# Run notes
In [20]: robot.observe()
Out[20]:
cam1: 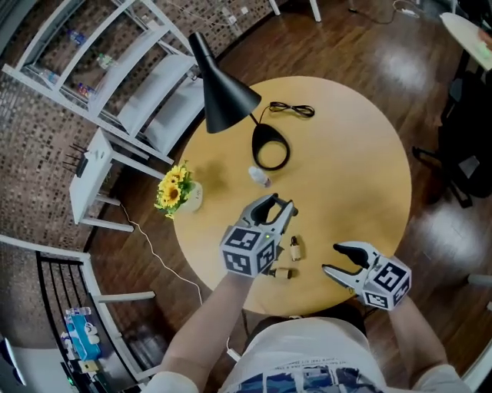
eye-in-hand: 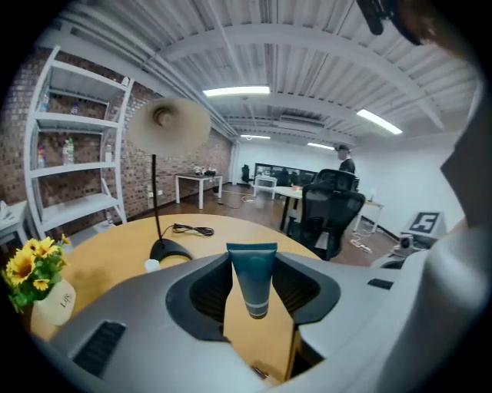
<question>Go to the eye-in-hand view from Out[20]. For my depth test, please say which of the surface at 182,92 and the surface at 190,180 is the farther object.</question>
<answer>surface at 190,180</answer>
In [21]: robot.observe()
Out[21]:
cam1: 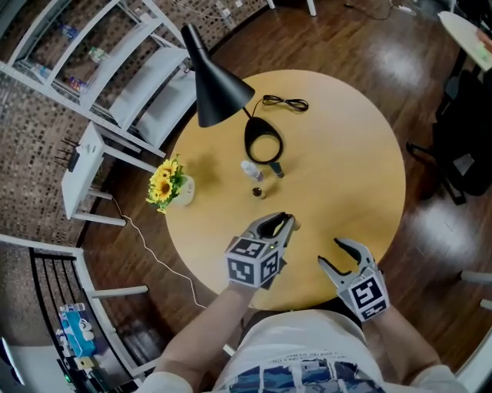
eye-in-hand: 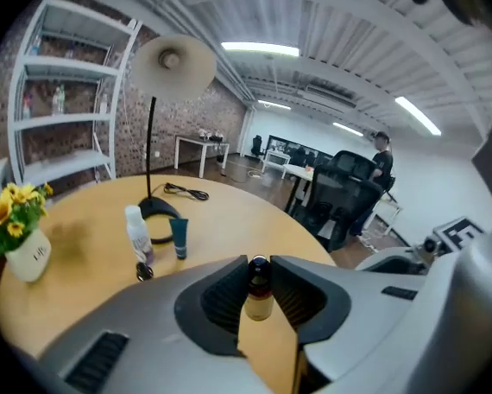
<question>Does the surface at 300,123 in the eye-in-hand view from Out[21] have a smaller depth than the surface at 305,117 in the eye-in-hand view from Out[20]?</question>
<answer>No</answer>
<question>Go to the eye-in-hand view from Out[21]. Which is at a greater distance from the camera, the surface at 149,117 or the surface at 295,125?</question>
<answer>surface at 295,125</answer>
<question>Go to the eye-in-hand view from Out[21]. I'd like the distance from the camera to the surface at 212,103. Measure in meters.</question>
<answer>3.10</answer>
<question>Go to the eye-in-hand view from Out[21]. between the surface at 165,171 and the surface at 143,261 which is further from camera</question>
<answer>surface at 165,171</answer>
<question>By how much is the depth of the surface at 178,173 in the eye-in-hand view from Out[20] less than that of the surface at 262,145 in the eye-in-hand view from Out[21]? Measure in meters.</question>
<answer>2.50</answer>
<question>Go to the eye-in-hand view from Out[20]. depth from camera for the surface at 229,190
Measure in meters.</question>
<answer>4.78</answer>
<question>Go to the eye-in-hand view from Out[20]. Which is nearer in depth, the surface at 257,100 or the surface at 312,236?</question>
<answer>surface at 312,236</answer>
